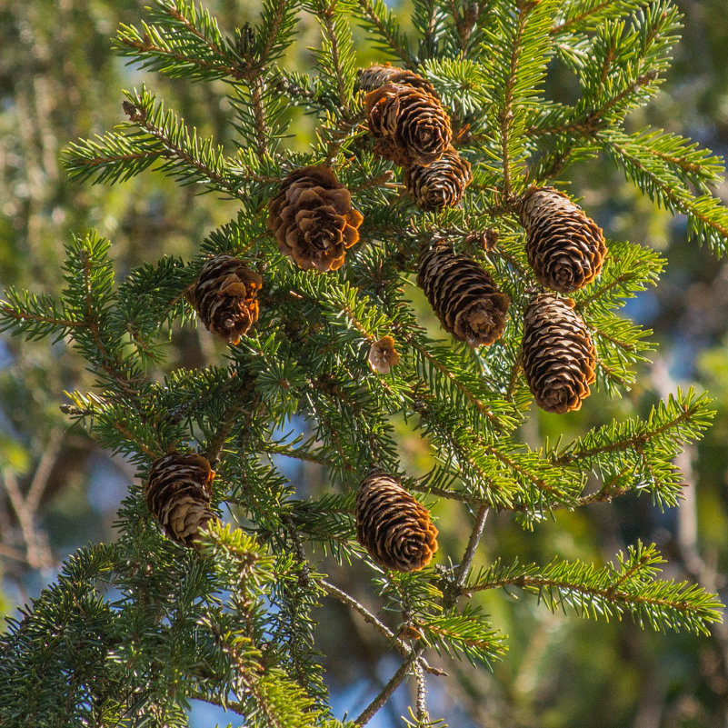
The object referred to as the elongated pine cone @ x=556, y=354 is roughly 43 mm long.
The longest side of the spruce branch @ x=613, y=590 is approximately 92 mm.
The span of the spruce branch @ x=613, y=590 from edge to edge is 25 mm.
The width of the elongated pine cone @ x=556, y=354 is 27 mm.
